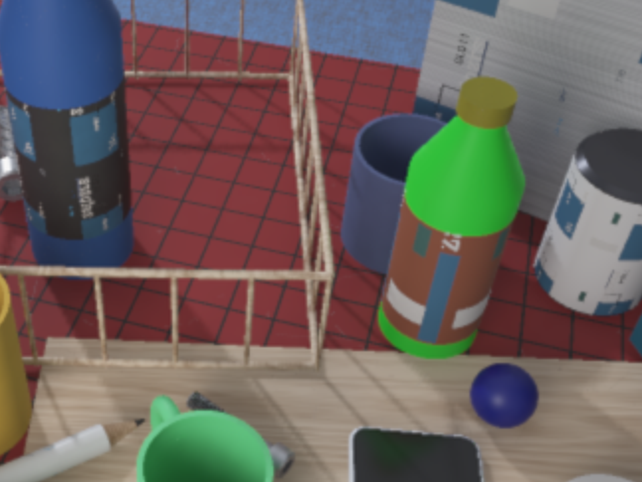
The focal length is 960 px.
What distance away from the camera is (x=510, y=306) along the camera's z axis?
0.69 m

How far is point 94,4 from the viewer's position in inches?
21.36

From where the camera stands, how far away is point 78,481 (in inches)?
21.76

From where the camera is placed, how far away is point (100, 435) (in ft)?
1.83

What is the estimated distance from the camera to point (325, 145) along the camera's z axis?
80.5 centimetres

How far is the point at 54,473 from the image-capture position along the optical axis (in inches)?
21.47

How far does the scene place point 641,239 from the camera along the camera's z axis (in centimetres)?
64.0
